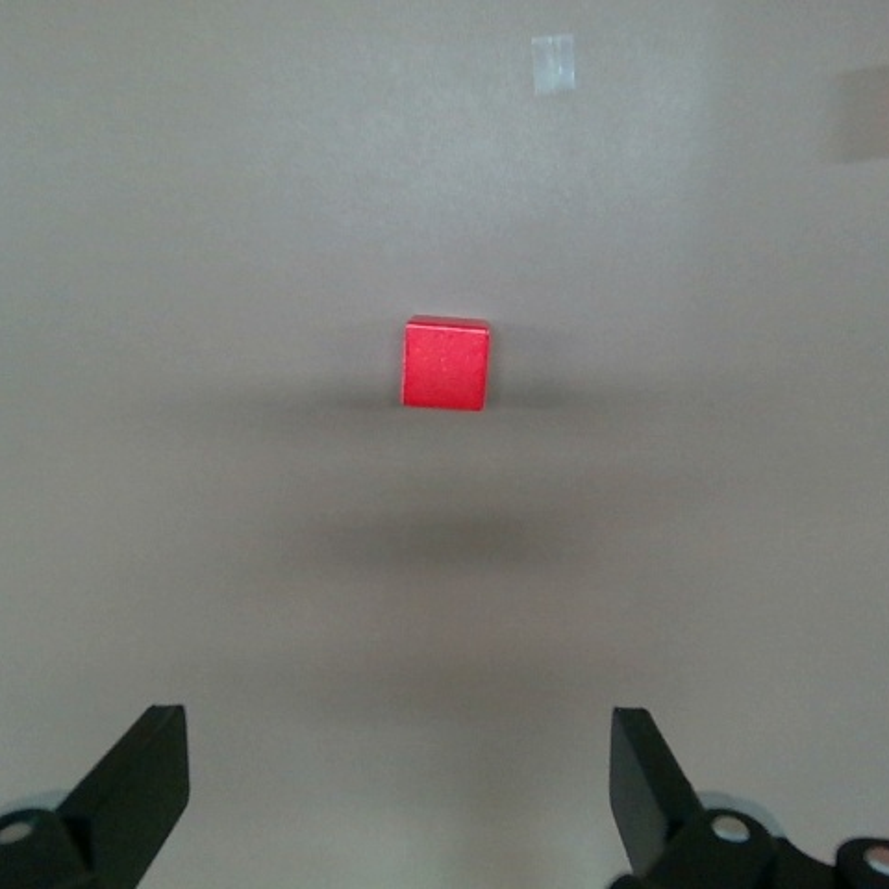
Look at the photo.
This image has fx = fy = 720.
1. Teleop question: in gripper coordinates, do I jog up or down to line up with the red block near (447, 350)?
up
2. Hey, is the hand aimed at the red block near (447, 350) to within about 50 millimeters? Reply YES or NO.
NO.
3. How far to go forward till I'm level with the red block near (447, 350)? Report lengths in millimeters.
258
